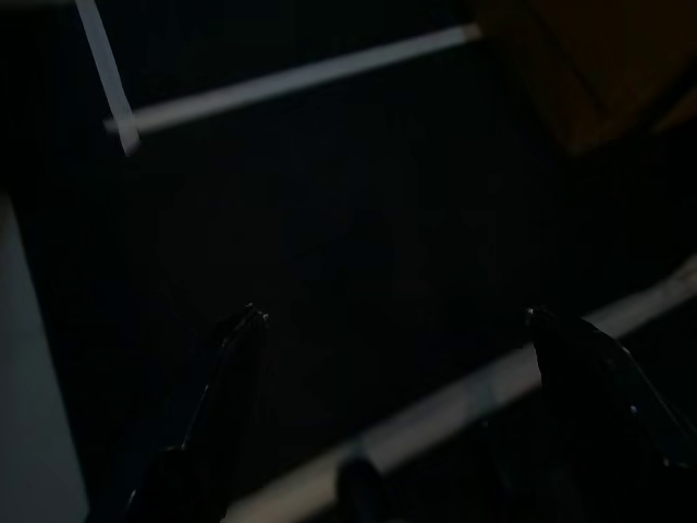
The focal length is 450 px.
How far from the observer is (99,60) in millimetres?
802

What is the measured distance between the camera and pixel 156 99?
2.604 ft

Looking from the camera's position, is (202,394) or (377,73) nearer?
(202,394)

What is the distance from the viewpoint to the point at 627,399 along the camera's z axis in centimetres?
7.4

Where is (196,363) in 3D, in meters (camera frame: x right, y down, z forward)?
(-0.028, 0.018, 0.076)

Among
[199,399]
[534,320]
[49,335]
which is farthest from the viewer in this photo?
[49,335]

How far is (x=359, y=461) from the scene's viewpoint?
0.652 m

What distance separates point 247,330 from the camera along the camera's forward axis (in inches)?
3.48

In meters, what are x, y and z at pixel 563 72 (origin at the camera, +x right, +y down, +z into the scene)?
(0.350, -0.314, 0.737)

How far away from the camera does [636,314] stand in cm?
80.6

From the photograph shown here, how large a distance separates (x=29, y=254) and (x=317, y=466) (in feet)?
1.790

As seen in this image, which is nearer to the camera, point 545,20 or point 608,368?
point 608,368

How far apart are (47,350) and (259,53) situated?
64.1 cm

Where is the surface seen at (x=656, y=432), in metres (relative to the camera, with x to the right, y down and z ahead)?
(0.047, 0.027, 0.068)

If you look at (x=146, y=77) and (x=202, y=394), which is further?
(x=146, y=77)

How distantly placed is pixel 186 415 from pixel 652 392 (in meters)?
0.080

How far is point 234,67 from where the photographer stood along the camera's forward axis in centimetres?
84.6

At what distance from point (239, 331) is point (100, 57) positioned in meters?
0.935

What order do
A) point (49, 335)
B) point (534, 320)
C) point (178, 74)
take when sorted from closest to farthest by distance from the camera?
point (534, 320) → point (49, 335) → point (178, 74)

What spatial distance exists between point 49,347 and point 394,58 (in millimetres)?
805

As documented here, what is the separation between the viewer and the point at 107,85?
785 mm

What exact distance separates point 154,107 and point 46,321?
16.02 inches

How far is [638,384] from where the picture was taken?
0.250 feet
